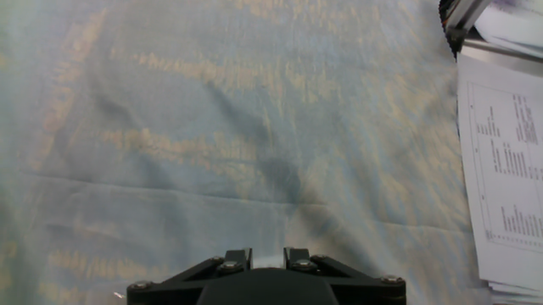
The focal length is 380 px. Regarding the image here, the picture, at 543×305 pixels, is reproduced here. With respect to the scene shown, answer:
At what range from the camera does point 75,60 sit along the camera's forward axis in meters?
0.445

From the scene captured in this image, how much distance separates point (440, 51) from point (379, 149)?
195 mm

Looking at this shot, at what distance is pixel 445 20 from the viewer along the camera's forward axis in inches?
20.47

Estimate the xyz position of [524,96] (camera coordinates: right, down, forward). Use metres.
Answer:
(0.332, -0.070, 0.510)

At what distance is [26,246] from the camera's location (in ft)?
1.125

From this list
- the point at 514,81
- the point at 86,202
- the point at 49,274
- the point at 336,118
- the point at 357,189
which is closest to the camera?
the point at 49,274

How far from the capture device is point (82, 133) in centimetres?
40.2

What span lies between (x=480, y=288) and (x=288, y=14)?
40.0cm

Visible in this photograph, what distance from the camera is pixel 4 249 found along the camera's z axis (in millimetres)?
339

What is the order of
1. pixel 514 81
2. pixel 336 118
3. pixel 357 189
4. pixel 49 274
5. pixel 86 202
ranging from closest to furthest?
pixel 49 274
pixel 86 202
pixel 357 189
pixel 336 118
pixel 514 81

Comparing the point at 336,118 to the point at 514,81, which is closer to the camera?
the point at 336,118

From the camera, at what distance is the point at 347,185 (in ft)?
1.350

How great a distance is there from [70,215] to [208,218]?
0.416ft

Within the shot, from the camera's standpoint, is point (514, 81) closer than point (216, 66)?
No

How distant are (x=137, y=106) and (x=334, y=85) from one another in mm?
235

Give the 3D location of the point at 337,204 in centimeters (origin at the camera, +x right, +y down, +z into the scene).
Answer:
(6.6, 5.8, 39.9)

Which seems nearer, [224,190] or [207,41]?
[224,190]

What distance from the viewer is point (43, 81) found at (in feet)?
1.396

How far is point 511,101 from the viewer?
50.1 centimetres

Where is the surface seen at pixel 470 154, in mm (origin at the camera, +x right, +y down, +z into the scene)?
(230, 7, 452)

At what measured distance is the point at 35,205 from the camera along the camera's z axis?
361 millimetres

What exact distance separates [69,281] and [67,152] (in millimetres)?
129

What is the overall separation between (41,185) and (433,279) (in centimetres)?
38.9
